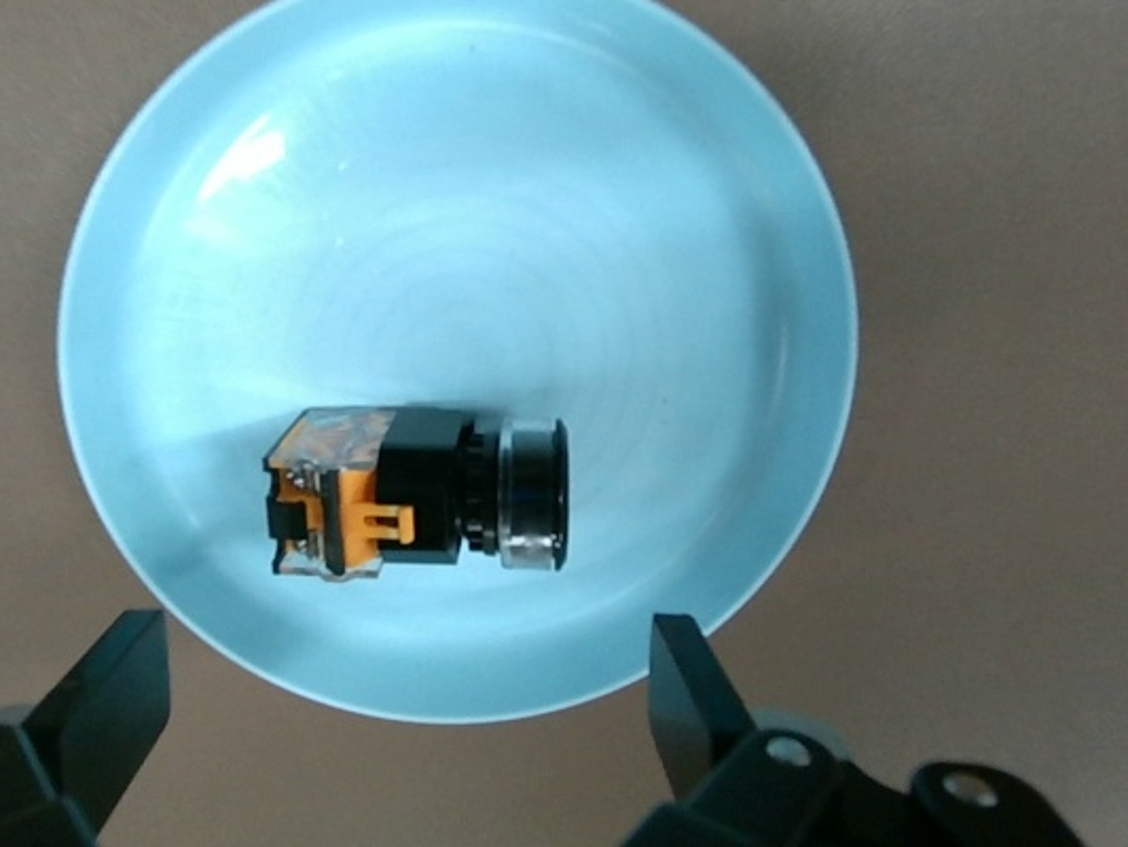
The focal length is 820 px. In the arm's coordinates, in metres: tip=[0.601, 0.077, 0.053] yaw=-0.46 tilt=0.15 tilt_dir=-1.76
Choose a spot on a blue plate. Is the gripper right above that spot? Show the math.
Blue plate: pixel (445, 181)
Spot straight below the gripper: (412, 528)
Offset right in the picture: about 0.010 m
Offset up in the picture: about 0.092 m
Picture right, in the arm's axes = (cos(yaw), sin(yaw)) = (cos(-0.46), sin(-0.46)) = (0.896, -0.444)
Picture up, in the arm's axes = (-sin(yaw), cos(yaw)) = (0.444, 0.896)
Move = offset right * picture right + offset up * picture up = 0.010 * (0.896, -0.444) + 0.092 * (0.444, 0.896) = (0.050, 0.078) m
New position = tip + move = (0.601, 0.077) + (0.050, 0.078) = (0.651, 0.155) m
Length of the move = sqrt(0.050^2 + 0.078^2) = 0.093 m
Lined up (within 0.02 m)? 0.093 >= 0.02, so no
